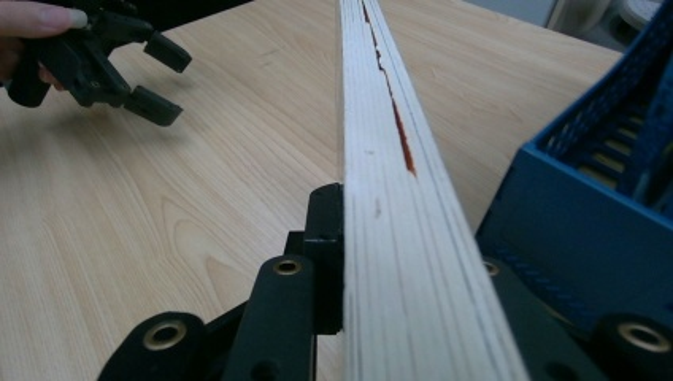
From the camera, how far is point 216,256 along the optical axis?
231 mm

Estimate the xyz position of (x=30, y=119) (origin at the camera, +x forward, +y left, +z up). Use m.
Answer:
(0.339, 0.302, 0.070)

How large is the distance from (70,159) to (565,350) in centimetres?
36.6

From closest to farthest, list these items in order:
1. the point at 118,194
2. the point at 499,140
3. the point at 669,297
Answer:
the point at 669,297
the point at 118,194
the point at 499,140

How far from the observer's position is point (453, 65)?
0.374 metres

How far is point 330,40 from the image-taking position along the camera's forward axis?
420 millimetres

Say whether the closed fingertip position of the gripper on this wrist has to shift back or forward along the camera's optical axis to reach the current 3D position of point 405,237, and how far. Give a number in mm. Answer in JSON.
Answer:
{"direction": "back", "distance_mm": 43}

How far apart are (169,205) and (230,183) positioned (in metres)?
0.048

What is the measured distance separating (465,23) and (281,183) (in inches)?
13.43

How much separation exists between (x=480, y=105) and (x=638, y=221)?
213 millimetres

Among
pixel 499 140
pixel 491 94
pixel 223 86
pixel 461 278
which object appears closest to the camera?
pixel 461 278

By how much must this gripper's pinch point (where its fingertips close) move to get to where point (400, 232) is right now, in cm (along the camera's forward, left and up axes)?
(-4.2, -0.4, -0.2)

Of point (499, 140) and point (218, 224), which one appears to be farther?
point (499, 140)

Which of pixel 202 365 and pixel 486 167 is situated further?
pixel 486 167

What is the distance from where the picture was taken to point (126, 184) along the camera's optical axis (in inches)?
10.87

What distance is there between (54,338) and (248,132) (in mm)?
199

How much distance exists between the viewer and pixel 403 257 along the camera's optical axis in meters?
0.065

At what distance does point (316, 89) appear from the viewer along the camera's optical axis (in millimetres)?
353

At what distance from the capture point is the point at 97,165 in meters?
0.292

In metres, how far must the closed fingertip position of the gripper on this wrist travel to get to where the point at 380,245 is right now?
0.045

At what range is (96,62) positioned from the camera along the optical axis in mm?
256

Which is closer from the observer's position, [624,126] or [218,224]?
[218,224]

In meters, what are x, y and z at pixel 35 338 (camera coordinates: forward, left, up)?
(0.200, 0.175, -0.087)

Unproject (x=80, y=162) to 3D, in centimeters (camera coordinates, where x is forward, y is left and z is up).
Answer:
(29.6, 22.1, 2.4)

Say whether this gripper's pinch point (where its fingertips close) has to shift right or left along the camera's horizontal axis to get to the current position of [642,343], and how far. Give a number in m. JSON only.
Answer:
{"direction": "right", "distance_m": 0.043}

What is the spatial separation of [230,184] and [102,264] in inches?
3.98

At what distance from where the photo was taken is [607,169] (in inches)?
10.44
